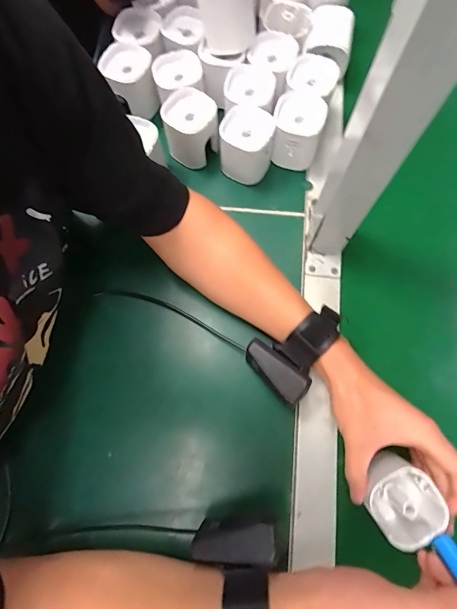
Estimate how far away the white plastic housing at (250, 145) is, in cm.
41.7
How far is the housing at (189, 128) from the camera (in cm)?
42.9
